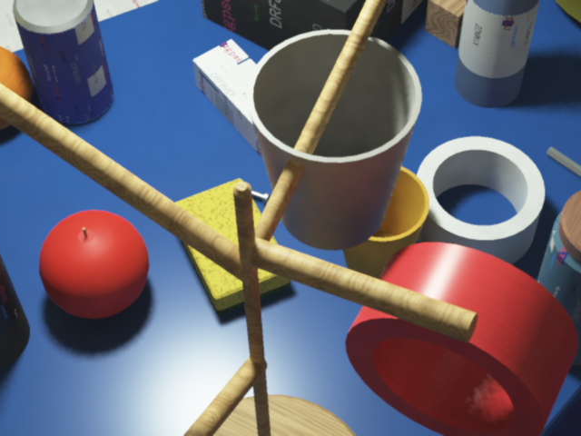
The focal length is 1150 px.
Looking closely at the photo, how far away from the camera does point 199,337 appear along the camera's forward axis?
89.6 cm

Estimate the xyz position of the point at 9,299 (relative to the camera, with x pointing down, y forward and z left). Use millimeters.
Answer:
(60, 842, 206)

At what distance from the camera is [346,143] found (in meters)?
0.67

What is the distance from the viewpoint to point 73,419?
858 millimetres

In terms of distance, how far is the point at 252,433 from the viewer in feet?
2.73

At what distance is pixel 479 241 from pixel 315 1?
252 mm

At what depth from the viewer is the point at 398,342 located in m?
0.60

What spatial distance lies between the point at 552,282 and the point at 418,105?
274mm

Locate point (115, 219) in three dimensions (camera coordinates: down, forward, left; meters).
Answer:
(0.001, 0.878, 0.134)

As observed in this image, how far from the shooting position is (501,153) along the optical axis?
933 mm

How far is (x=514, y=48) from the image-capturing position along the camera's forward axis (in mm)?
963

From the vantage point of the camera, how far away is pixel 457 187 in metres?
0.97

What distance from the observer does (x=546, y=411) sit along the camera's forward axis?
0.55 m

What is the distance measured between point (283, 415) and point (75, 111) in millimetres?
341

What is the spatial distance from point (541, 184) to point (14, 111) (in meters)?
0.49

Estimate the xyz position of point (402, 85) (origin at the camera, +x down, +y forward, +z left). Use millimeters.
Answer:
(-70, 609, -60)
